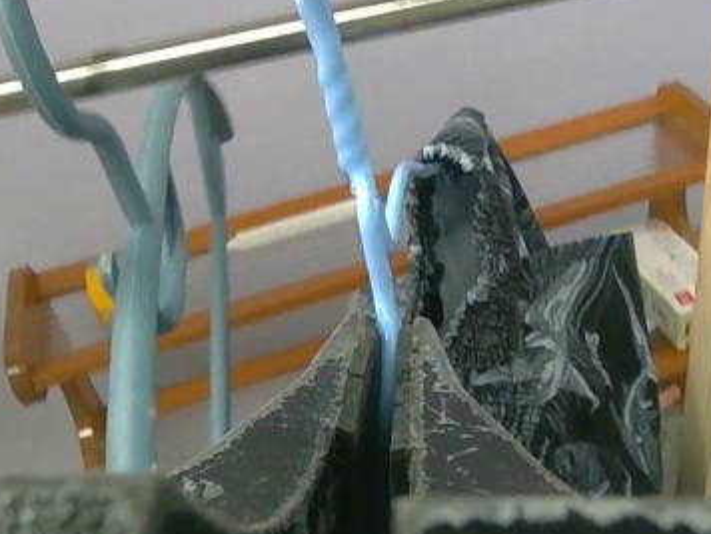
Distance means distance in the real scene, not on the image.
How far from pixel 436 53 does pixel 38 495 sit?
697mm

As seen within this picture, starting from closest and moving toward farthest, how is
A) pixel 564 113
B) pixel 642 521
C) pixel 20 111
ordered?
pixel 642 521
pixel 20 111
pixel 564 113

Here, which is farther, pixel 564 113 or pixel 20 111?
pixel 564 113

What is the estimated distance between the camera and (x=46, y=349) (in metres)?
0.549

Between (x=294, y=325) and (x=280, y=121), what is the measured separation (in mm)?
163

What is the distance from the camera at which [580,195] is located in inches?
22.56

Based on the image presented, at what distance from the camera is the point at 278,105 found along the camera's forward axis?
671mm

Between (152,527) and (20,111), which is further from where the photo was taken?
(20,111)

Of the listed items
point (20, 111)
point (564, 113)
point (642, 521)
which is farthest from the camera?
point (564, 113)

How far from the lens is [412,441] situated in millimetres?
92

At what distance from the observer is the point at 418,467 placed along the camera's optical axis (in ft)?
0.276

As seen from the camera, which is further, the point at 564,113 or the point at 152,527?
the point at 564,113

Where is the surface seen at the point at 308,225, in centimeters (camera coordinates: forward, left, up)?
(59.1, 3.0, 2.9)

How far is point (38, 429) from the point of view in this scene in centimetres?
71.8

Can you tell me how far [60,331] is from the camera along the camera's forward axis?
572 mm

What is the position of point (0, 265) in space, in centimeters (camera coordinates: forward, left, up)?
(63.3, 24.9, 0.2)

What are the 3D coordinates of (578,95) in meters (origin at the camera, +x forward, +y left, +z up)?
(0.784, -0.209, 0.160)

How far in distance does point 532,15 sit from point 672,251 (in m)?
0.232

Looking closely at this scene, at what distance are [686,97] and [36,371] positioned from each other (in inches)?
18.67

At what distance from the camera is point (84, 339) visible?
22.24 inches

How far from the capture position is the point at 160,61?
20.3cm

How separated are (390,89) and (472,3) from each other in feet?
1.678

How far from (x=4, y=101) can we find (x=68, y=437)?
58.0 cm
